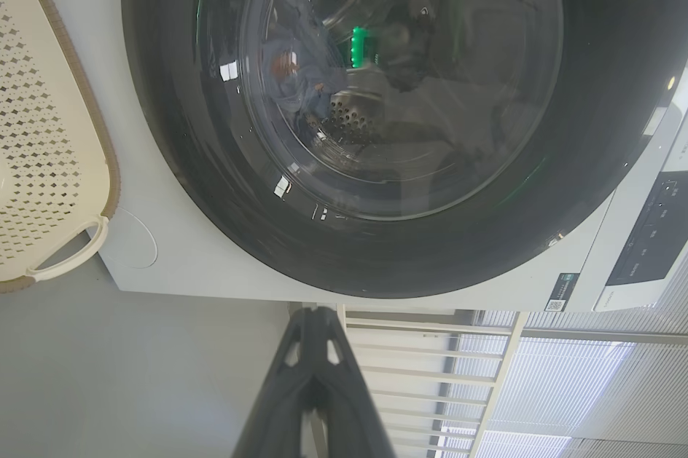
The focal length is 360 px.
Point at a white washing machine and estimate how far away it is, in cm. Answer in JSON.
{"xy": [199, 273], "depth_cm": 51.9}
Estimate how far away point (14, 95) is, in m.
0.370
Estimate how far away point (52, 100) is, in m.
0.372
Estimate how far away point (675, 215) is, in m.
0.352
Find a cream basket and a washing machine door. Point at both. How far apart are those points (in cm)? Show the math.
Cream basket: at (10, 108), depth ≈ 37.8 cm
Washing machine door: at (186, 167), depth ≈ 37.2 cm
Difference in the image plane ≈ 21.4 cm
Depth difference = 37.8 − 37.2 = 0.6 cm
Total distance = √(difference in the image plane² + depth difference²) = √(21.4² + 0.6²) = 21.4 cm
